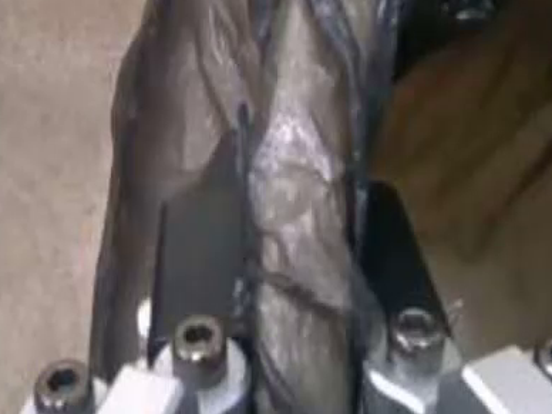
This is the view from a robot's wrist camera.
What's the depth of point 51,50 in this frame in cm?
Around 81.5 centimetres.
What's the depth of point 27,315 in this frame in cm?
Around 62.1 centimetres.
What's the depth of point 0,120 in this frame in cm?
Around 75.3 centimetres.
